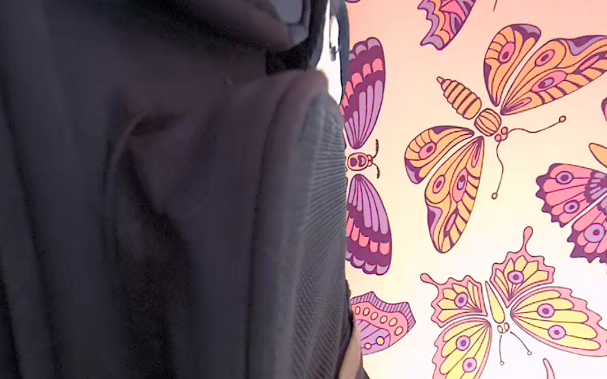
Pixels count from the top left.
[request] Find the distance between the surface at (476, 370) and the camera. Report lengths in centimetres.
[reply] about 70.4 centimetres
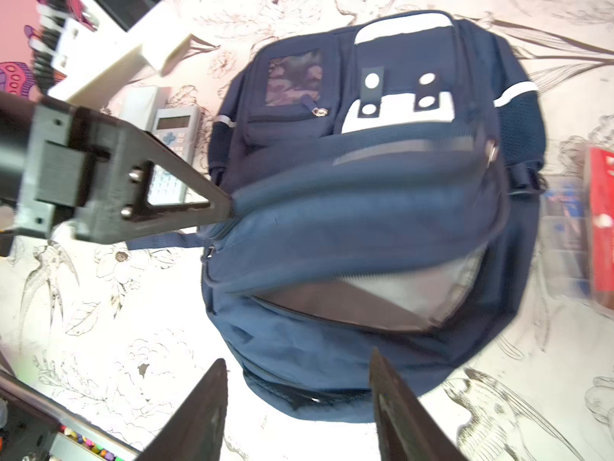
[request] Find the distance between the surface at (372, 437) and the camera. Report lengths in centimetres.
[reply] about 26.8 centimetres
